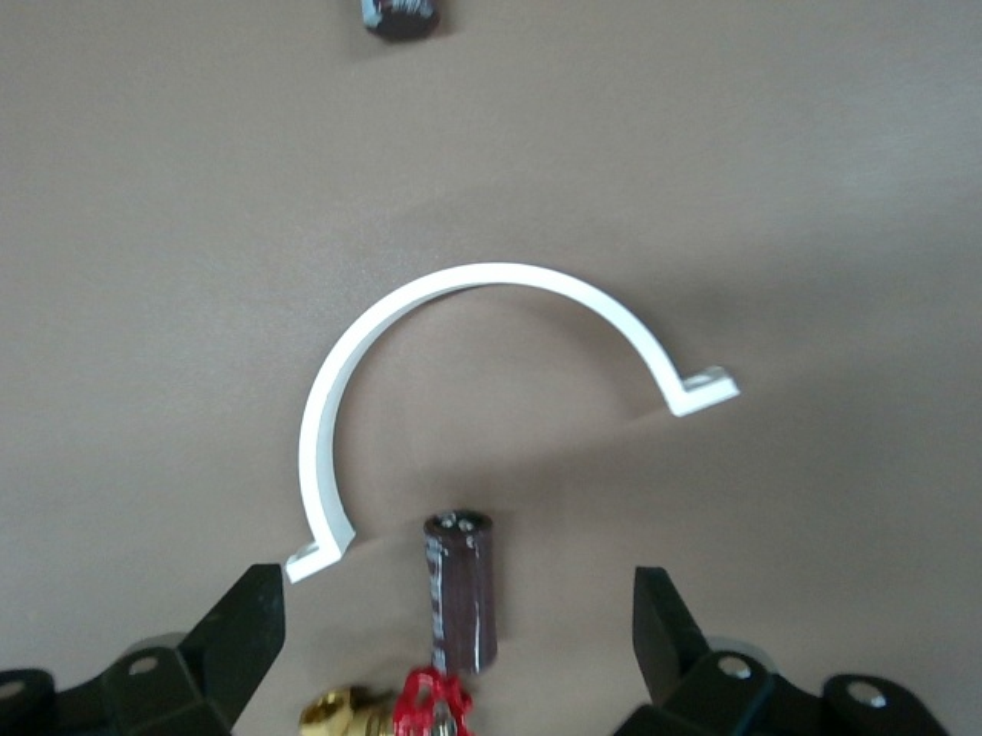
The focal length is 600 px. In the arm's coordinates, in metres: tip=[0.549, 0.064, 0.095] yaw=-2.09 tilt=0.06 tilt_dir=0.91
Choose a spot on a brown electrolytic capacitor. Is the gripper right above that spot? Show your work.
Brown electrolytic capacitor: at (458, 535)
Spot straight below the gripper: (487, 496)
Offset right in the image ~ -0.010 m
Offset up in the image ~ -0.009 m
Image right, in the arm's axes = (cos(yaw), sin(yaw)) = (cos(-2.09), sin(-2.09)) = (-0.496, -0.868)
Image up, in the arm's axes = (-sin(yaw), cos(yaw)) = (0.868, -0.496)
Move = offset right * image right + offset up * image up = -0.010 * (-0.496, -0.868) + (-0.009) * (0.868, -0.496) = (-0.003, 0.013) m
New position = tip + move = (0.549, 0.064) + (-0.003, 0.013) = (0.546, 0.077) m
Length of the move = sqrt((-0.003)**2 + 0.013**2) = 0.013 m
Lined up (within 0.02 m)? 0.013 < 0.02, so yes
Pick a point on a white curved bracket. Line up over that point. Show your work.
White curved bracket: at (711, 387)
Spot straight below the gripper: (487, 496)
Offset right in the image ~ 0.090 m
Offset up in the image ~ 0.050 m
Image right, in the arm's axes = (cos(yaw), sin(yaw)) = (cos(-2.09), sin(-2.09)) = (-0.496, -0.868)
Image up, in the arm's axes = (-sin(yaw), cos(yaw)) = (0.868, -0.496)
Move = offset right * image right + offset up * image up = 0.090 * (-0.496, -0.868) + 0.050 * (0.868, -0.496) = (-0.001, -0.103) m
New position = tip + move = (0.549, 0.064) + (-0.001, -0.103) = (0.548, -0.039) m
Length of the move = sqrt((-0.001)**2 + (-0.103)**2) = 0.103 m
Already lined up (within 0.02 m)? 0.103 >= 0.02, so no
